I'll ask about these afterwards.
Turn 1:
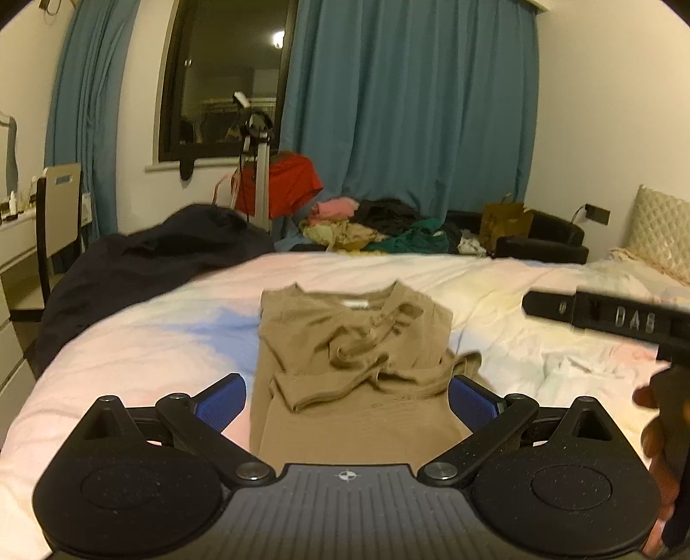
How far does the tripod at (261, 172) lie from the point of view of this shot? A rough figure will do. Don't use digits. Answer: One hundred ten centimetres
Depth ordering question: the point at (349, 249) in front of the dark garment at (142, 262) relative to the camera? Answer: No
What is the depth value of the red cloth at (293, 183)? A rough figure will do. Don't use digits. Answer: One hundred twenty-nine centimetres
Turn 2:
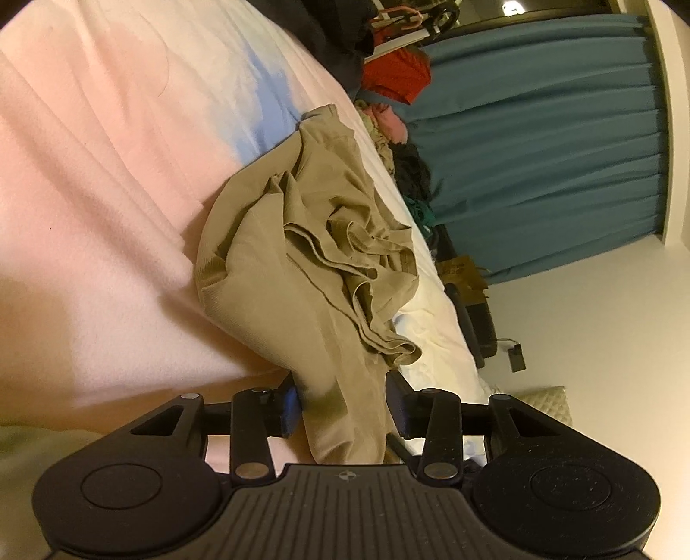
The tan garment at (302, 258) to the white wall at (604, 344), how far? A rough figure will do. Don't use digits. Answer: One hundred ninety-five centimetres
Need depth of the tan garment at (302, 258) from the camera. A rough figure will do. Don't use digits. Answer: Twenty-three centimetres
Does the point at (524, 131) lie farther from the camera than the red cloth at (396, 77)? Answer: Yes
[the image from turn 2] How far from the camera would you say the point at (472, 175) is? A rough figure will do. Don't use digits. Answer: One hundred sixty centimetres
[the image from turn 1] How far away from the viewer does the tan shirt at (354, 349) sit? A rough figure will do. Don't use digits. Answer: Forty centimetres
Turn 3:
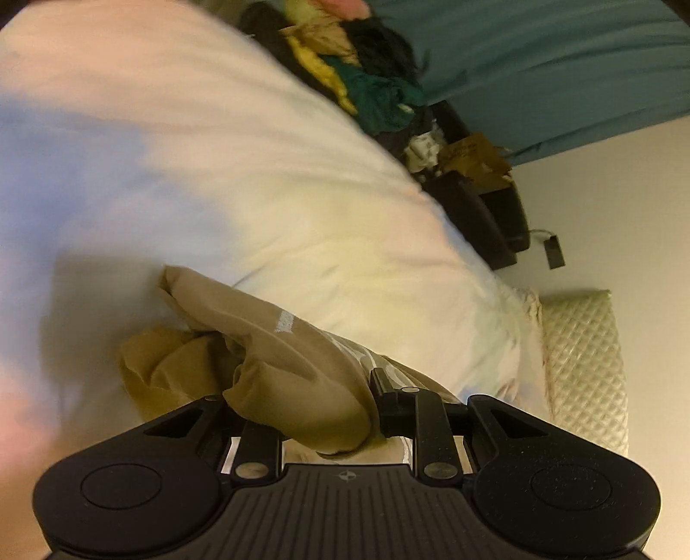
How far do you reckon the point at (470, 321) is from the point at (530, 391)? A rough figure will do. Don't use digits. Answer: Fifty centimetres
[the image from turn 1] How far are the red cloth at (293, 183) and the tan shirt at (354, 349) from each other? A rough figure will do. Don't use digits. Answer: One hundred eight centimetres
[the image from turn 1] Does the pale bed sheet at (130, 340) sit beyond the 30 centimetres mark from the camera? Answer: Yes
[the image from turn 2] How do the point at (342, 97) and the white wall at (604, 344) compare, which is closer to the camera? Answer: The point at (342, 97)
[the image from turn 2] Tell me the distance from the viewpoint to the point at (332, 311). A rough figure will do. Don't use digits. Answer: Twenty-five centimetres
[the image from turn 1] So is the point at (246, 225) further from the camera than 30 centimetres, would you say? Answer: Yes
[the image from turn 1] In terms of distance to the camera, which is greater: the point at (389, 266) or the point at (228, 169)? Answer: The point at (228, 169)
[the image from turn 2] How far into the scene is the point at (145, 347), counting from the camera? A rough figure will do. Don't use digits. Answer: Eleven centimetres
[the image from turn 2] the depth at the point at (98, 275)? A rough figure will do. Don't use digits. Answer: Ten centimetres
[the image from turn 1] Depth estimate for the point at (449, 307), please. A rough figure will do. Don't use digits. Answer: Fifty-nine centimetres
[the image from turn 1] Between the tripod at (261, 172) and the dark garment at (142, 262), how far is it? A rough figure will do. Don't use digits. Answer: Seventy-four centimetres
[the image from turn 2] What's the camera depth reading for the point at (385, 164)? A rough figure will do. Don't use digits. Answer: One hundred twenty-three centimetres
